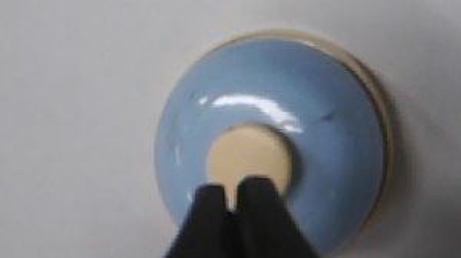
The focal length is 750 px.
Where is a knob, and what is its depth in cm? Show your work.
Location: (249, 155)
Endpoints: (208, 173), (291, 152)
Size in the image = sqrt((291 - 208)^2 + (173 - 152)^2) = 86 px
Real size: about 2.0 cm
Distance from the camera = focal length * real size / size in the image = 750 * 2.0 / 86 = 17.4 cm
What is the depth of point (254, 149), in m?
0.173
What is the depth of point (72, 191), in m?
0.227
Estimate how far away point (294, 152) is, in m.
0.177
